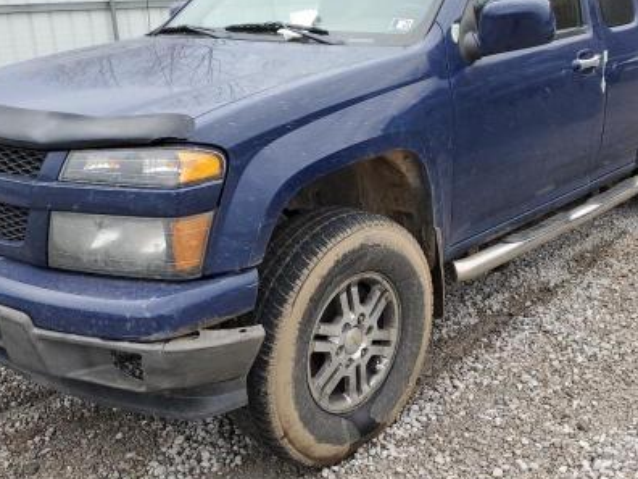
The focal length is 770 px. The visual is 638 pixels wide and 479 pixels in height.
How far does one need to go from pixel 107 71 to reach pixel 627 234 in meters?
3.48

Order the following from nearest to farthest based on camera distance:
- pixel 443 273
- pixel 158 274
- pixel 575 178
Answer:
1. pixel 158 274
2. pixel 443 273
3. pixel 575 178

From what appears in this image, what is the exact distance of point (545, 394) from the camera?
3076 millimetres

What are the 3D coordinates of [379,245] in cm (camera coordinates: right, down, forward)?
(20, 2, 258)

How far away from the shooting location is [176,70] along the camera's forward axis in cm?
266

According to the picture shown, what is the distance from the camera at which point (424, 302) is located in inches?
111

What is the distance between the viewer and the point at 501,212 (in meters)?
3.29

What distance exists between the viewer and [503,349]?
3442 millimetres

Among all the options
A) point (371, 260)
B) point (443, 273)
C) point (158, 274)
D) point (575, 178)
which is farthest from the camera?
point (575, 178)

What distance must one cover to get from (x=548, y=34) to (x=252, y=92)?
1.33 metres

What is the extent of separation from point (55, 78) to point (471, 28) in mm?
1569

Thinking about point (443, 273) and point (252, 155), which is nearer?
point (252, 155)

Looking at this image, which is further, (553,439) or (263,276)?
(553,439)

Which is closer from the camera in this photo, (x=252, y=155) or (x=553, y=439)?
(x=252, y=155)

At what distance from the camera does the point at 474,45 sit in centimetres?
288

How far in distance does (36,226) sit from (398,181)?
130cm

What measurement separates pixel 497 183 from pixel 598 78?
966 mm

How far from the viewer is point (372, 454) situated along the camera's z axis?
2742mm

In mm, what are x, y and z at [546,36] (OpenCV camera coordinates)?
(891, -793, 2960)

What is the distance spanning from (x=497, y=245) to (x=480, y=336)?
18.8 inches

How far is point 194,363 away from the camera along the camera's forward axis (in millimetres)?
2092

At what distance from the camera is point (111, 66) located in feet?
9.23

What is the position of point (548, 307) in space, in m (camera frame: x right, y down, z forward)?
(1.14, 0.33, 3.85)
